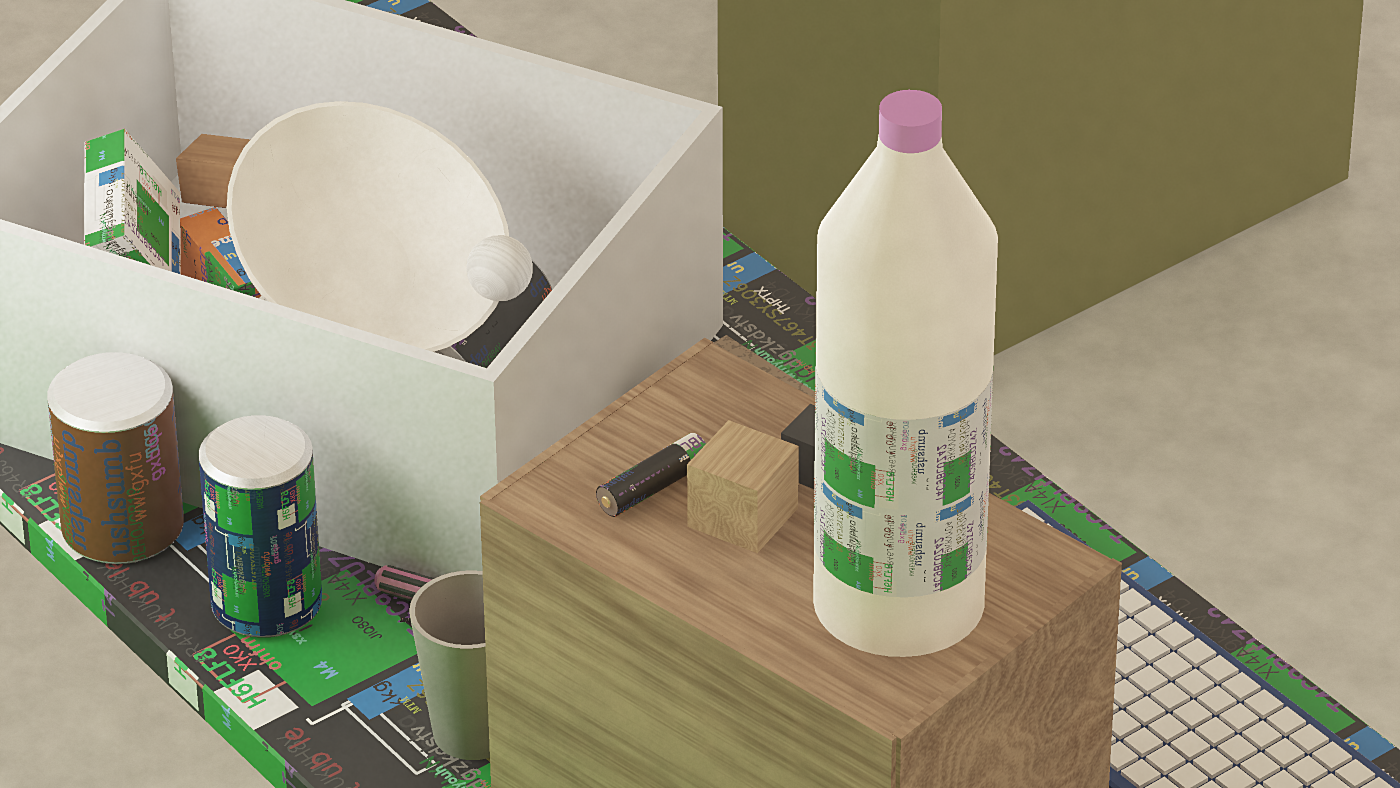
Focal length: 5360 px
Could you estimate how far the box @ 130,203 is from the camera?

Around 3.29 metres

Farther one, the battery @ 648,476 or the surface at 146,162?

The surface at 146,162

Out of the surface at 289,56 and the surface at 990,337, which is closer in?

The surface at 990,337

Find the depth of the ball @ 499,268.

Around 3.20 metres

How far into the scene is the can @ 116,457, counting from the camera?

Around 3.16 metres

What's the distance between the can @ 116,457 and the surface at 12,335?

Around 0.13 metres

Does the surface at 12,335 fall at a range of less than 1 metre from the camera?

No

